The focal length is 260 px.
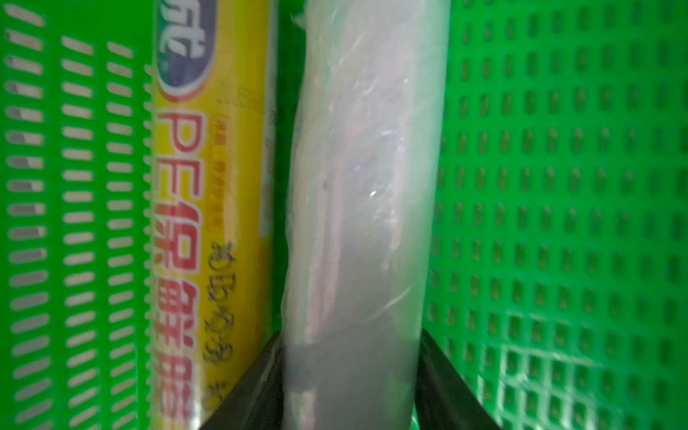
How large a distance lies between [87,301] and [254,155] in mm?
111

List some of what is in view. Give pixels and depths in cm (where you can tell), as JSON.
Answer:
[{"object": "clear roll", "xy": [365, 158]}, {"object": "basket", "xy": [575, 177], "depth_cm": 8.2}]

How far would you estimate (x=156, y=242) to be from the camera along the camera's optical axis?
8.2cm

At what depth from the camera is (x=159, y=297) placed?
83 mm

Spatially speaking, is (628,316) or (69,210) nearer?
(628,316)

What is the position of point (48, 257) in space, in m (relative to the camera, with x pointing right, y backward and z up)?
(-0.122, -0.109, -0.016)

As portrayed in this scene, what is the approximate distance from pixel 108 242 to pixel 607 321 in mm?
202

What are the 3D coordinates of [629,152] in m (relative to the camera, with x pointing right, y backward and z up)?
(0.087, -0.077, 0.018)

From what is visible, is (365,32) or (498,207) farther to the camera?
(498,207)

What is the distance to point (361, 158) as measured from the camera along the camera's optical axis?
0.07 metres

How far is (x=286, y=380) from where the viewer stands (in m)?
0.08

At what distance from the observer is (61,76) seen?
104 mm

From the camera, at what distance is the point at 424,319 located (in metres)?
0.10

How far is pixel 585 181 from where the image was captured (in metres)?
0.08

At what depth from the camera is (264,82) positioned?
83 mm

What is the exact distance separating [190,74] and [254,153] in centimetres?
2.7

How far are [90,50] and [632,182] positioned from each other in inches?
8.21

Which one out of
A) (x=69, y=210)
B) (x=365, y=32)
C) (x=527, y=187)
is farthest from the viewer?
(x=69, y=210)
